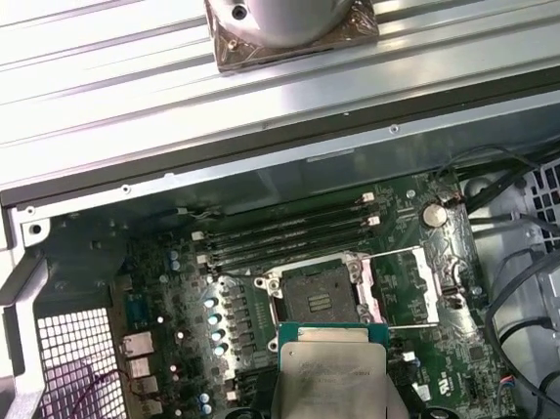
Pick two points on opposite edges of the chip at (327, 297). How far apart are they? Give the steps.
True size ≈ 5.8 cm
Opposite edges: (286, 305), (353, 293)
Size in the image = sqrt((353 - 286)^2 + (305 - 293)^2) = 68 px
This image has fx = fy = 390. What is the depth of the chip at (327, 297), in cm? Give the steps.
Distance = focal length * true size / size in the image = 390 * 5.8 / 68 = 33.3 cm
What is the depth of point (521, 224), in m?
0.350
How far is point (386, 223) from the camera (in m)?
0.340
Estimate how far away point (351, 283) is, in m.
0.333
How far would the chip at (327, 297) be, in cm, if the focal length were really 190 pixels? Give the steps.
Distance = focal length * true size / size in the image = 190 * 5.8 / 68 = 16.2 cm
